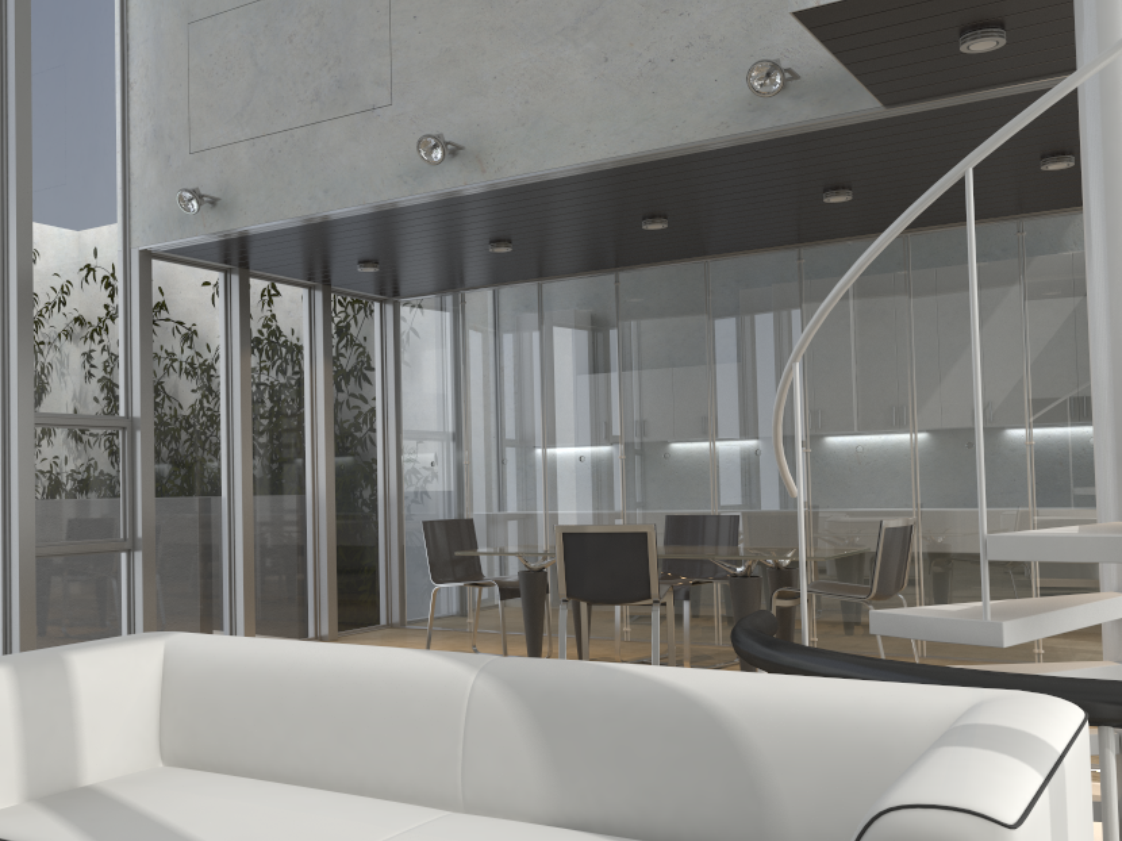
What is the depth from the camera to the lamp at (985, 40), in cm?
425.3
